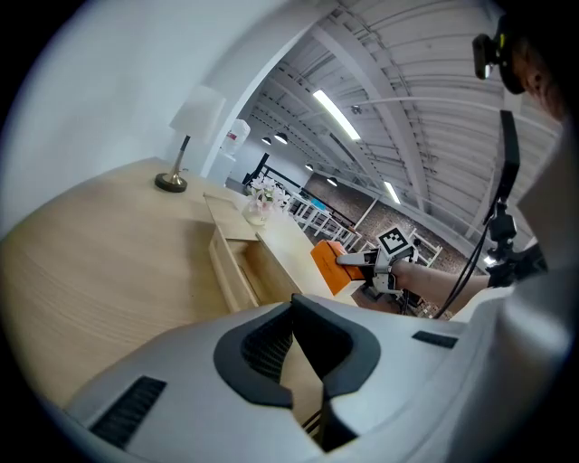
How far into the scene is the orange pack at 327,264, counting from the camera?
The depth is 14 inches.

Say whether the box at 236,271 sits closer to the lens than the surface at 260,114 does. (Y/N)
Y.

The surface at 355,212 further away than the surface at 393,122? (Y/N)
Y.

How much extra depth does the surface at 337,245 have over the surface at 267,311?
Close to 13 inches.

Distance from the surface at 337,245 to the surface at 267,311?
14 inches or so.

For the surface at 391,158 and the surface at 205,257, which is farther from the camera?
The surface at 391,158 is farther.

